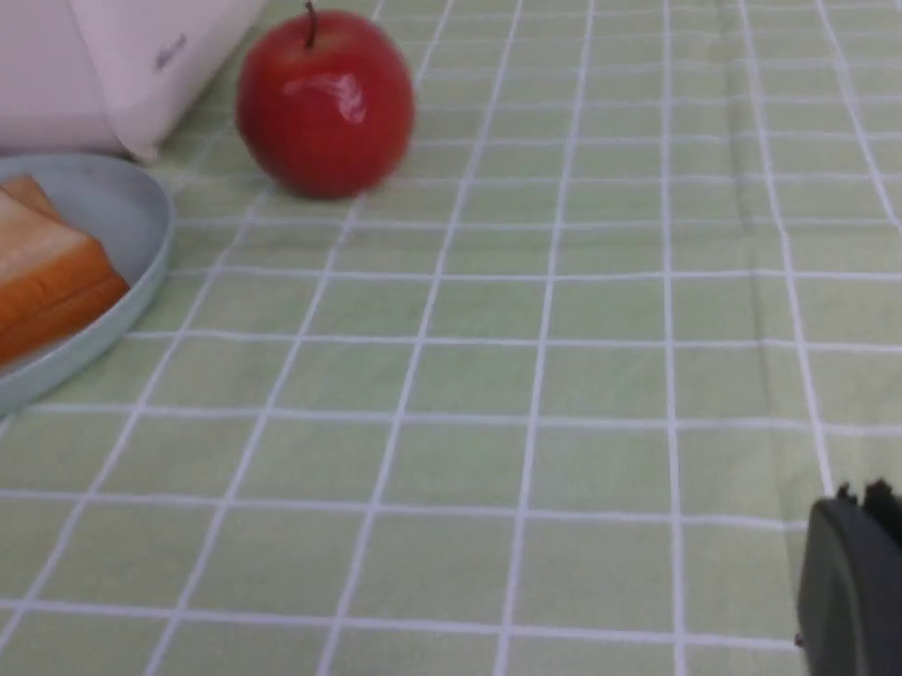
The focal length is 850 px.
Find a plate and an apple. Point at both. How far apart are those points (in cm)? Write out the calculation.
Plate: at (128, 236), depth: about 38.9 cm
Apple: at (325, 104), depth: about 36.4 cm
Offset across the image: about 10.9 cm
Depth offset = 38.9 - 36.4 = 2.5 cm
Total distance = sqrt(offset across the image^2 + depth offset^2) = sqrt(10.9^2 + 2.5^2) = 11.2 cm
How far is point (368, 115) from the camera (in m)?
0.373
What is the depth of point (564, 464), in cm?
28.1
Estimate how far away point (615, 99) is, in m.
0.466
